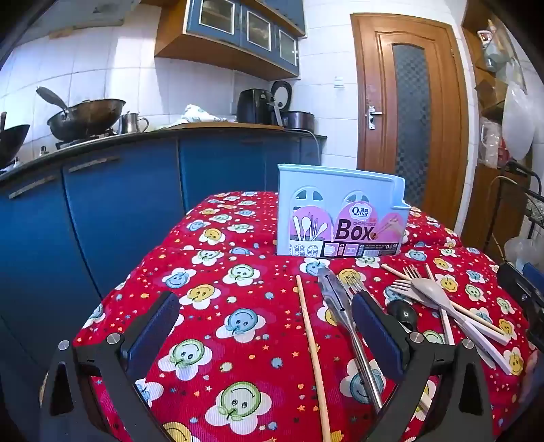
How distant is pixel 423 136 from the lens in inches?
41.05

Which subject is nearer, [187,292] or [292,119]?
[187,292]

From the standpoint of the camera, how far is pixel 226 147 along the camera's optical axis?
761 mm

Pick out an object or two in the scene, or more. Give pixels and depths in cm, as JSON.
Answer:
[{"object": "red smiley tablecloth", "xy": [231, 326], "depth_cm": 16.2}, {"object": "grey spoon", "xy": [432, 292], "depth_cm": 15.4}, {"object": "light blue utensil box", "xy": [340, 211], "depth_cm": 23.7}, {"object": "black spoon", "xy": [403, 311], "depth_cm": 15.5}, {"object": "wooden chopstick", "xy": [313, 354], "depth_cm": 13.5}]

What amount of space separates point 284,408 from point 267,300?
0.352ft

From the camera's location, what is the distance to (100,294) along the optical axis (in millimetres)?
469

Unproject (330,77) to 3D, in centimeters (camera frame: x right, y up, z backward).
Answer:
(49.5, 121.7, -125.4)

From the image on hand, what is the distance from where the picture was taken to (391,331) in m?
0.067

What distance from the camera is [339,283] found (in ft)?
0.678

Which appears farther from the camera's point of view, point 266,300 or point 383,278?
point 383,278

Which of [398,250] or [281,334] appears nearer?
[281,334]

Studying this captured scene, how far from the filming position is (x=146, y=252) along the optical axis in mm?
591

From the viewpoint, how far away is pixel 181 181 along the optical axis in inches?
25.48

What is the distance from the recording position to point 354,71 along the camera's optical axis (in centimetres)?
113.4

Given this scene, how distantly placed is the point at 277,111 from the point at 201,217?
1.045 metres

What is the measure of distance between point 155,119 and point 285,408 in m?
1.251

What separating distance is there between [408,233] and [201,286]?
13.73 inches

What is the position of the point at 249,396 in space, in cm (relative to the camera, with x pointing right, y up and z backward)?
(-1.2, -10.6, -10.5)
